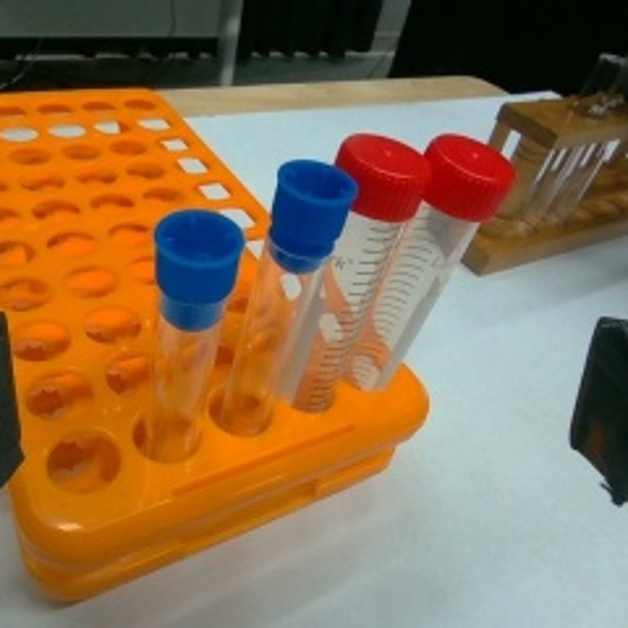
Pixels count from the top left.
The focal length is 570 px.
Between the blue-capped tube at pixel (315, 189) and the orange rack at pixel (61, 168), the distance is 16 centimetres.
From the lens, the blue-capped tube at pixel (315, 189) is about 12 centimetres away.
Along the camera's viewing axis, the blue cap at pixel (200, 239) is 11 centimetres out.
